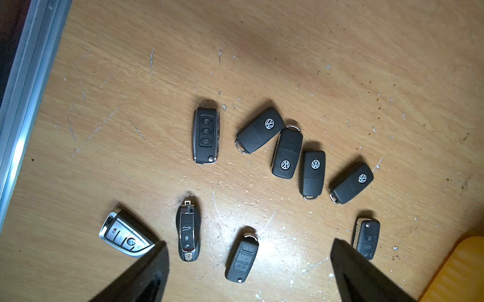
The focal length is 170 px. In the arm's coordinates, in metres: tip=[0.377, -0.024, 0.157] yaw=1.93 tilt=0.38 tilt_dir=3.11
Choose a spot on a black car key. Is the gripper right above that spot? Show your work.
Black car key: pixel (266, 125)
Where the gripper would land: (232, 176)
Error right in the image ≈ 0.044 m
Error up in the image ≈ 0.068 m
Image right, in the arm's axes = (cos(yaw), sin(yaw)) = (cos(1.93), sin(1.93)) = (-0.352, 0.936)
Image up, in the arm's axes = (-sin(yaw), cos(yaw)) = (-0.936, -0.352)
Move = error right * image right + error up * image up = 0.044 * (-0.352, 0.936) + 0.068 * (-0.936, -0.352) = (-0.079, 0.017) m
Goal = tip + move = (0.377, -0.024) + (-0.079, 0.017) = (0.298, -0.007) m
Length of the move = sqrt((-0.079)^2 + 0.017^2) = 0.081 m
Lined up (within 0.02 m)? 0.081 >= 0.02, so no
